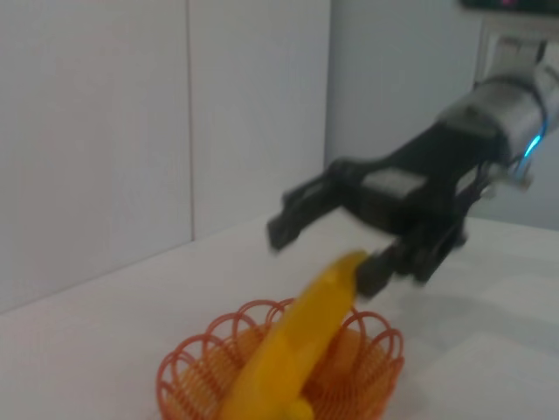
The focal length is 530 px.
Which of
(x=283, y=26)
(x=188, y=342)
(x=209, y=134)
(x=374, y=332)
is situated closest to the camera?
(x=188, y=342)

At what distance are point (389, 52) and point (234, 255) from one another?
48.4cm

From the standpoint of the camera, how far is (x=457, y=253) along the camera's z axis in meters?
0.655

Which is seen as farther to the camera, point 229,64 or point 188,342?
point 229,64

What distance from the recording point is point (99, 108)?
515 millimetres

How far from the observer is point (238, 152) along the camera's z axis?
73.1 cm

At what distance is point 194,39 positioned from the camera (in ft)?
2.030

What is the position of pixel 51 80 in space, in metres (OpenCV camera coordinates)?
(-0.193, -0.115, 0.468)

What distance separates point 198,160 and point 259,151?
143 mm

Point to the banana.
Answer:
[293,359]

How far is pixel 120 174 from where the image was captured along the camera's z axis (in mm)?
552

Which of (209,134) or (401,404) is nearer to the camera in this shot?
(401,404)

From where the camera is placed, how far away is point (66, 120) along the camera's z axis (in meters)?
0.487

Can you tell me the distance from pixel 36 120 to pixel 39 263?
0.129m

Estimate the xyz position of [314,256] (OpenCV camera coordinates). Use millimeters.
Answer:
(48, 53, 631)

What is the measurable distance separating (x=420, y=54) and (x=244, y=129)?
0.349 m

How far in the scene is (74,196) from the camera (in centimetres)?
50.8

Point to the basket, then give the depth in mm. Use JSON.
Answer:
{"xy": [367, 368], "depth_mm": 340}

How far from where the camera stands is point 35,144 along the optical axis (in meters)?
0.463
